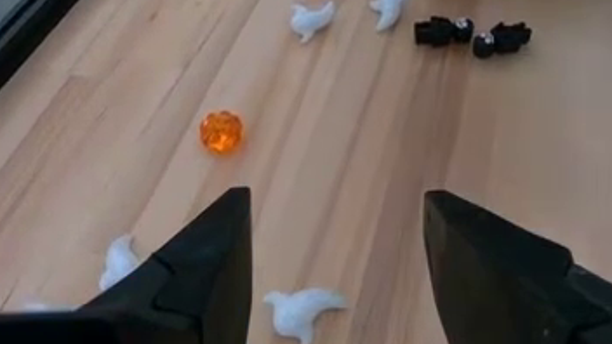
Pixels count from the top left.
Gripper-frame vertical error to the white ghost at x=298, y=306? down 10.0 centimetres
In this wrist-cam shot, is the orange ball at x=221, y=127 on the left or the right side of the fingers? left
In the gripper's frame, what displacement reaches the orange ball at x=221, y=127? left 5.9 centimetres; down 5.0 centimetres; forward 18.4 centimetres
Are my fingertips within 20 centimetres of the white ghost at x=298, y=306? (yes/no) yes
